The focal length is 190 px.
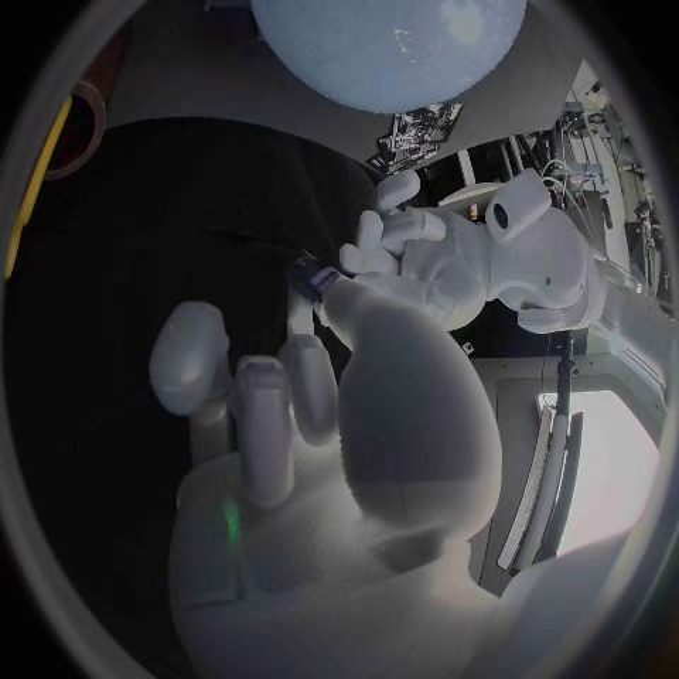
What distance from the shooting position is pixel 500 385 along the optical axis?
185.3cm

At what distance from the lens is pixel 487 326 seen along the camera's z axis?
2273 mm

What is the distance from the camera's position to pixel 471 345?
2.545 meters

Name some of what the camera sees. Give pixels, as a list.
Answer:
- packet (311, 273)
